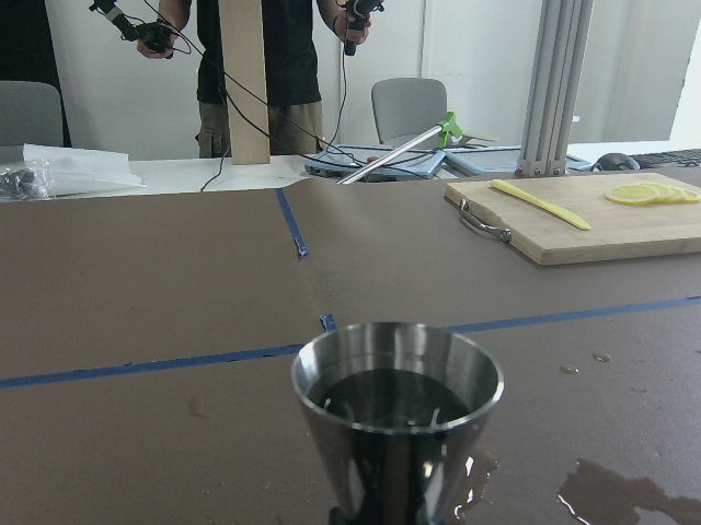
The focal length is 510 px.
The spot at 673,301 or the spot at 217,410: which one is farther away from the camera?
spot at 673,301
is the spot at 30,240 nearer to camera compared to the spot at 370,461
(yes/no)
No
Which one's further back, the spot at 680,493 or the spot at 490,194?
spot at 490,194
